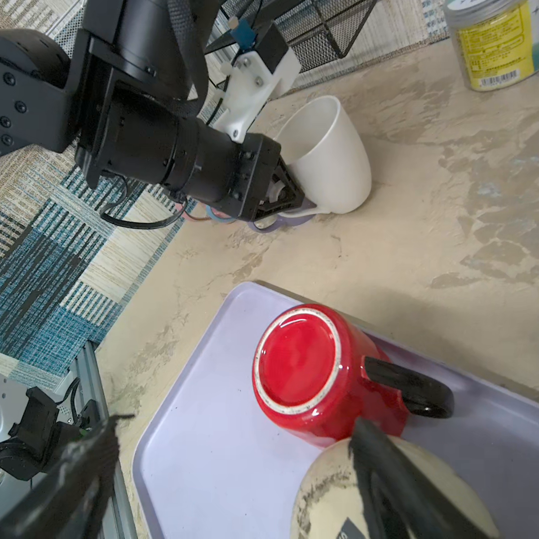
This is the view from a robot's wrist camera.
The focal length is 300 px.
<question>If a portrait-mode effect kept the foreground crisp and blurred the background, which of the red mug at 325,378 or the white mug at 325,156 would end up sharper?</question>
<answer>the red mug</answer>
<question>In a depth visualization where nearer surfaces are drawn brighter, which would appear darker, the red mug at 325,378 or the white mug at 325,156?</question>
<answer>the white mug</answer>
<question>Sweeping left in the camera image, does the gripper travel away from or toward the red mug at 325,378?</question>
<answer>away from</answer>
